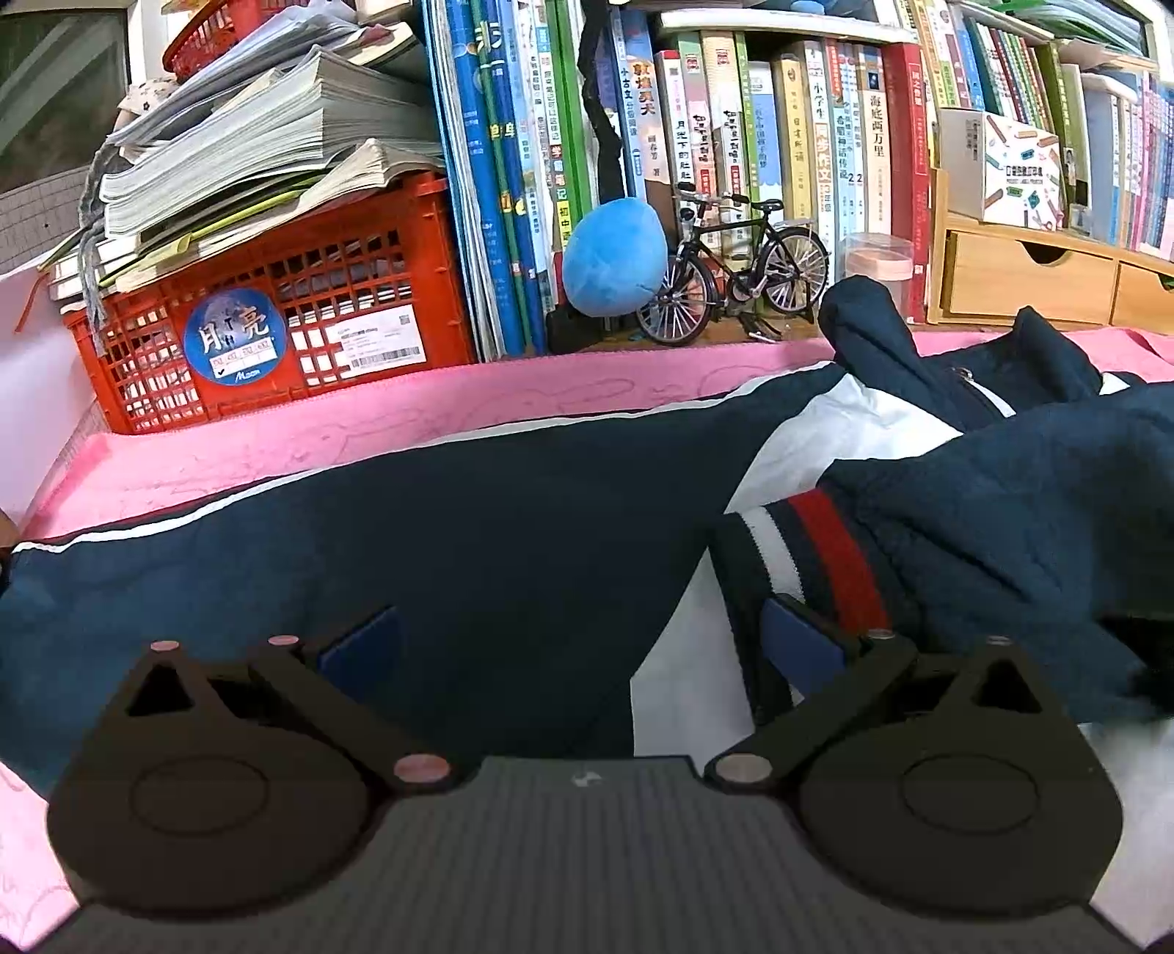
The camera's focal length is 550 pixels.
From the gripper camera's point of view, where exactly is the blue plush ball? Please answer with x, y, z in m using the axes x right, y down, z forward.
(0.019, -0.131, 0.312)
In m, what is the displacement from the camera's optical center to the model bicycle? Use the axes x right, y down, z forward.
(0.113, -0.146, 0.365)
